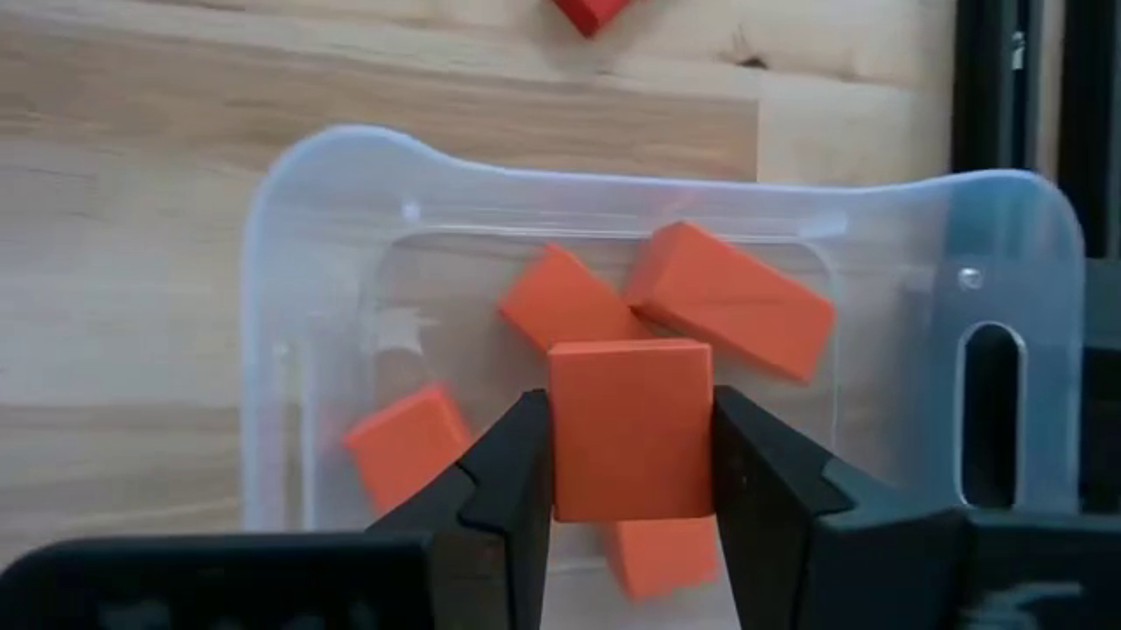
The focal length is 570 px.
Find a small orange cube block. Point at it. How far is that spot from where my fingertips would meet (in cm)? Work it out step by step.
Where the fingertips would meet: at (627, 413), depth ≈ 10.9 cm
Small orange cube block: at (706, 289), depth ≈ 17.5 cm
Ahead = object depth - fingertip depth = 17.5 - 10.9 = 6.6 cm
Right of the fingertips ≈ 3.1 cm
Down from the fingertips ≈ -2.7 cm
Total distance = sqrt(ahead^2 + right^2 + down^2) = sqrt(6.6^2 + 3.1^2 + (-2.7)^2) = 7.8 cm
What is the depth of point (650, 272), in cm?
18.2
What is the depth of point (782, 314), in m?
0.179
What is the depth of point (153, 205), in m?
0.172
